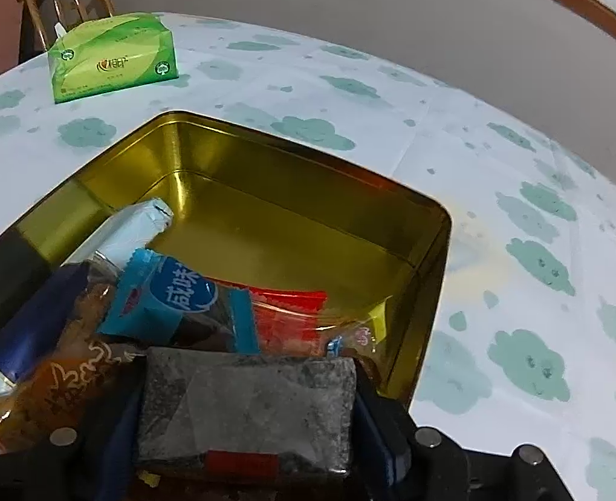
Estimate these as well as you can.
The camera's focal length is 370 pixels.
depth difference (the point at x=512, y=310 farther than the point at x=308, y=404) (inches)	5
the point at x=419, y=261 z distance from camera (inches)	8
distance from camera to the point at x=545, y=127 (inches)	36
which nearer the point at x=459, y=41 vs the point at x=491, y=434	point at x=491, y=434
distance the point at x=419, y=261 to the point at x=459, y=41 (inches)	39
